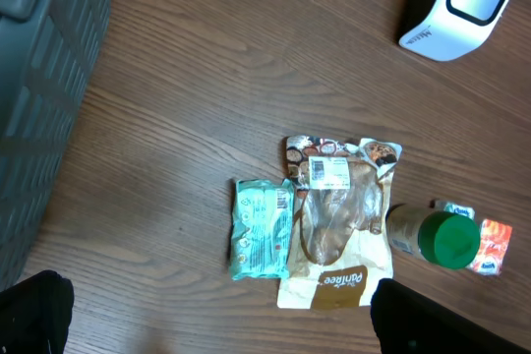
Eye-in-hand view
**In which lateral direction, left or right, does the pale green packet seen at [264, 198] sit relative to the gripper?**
right

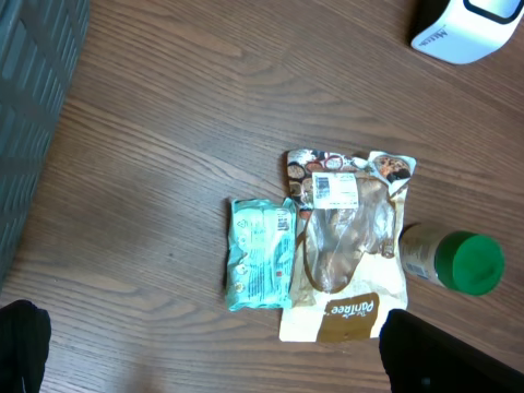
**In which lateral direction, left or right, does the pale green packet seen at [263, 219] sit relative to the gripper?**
right

